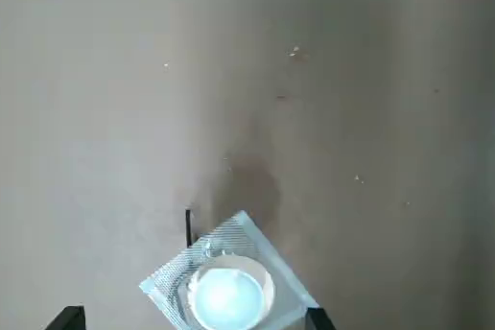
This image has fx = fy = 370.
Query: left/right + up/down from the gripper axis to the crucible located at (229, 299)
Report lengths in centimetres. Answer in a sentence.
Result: It's 1.6 centimetres right and 7.0 centimetres down in the gripper's frame.
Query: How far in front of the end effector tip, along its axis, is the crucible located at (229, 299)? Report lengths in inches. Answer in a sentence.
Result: Along the tool axis, the crucible located at (229, 299) sits beyond the tool tip by 6.9 inches.
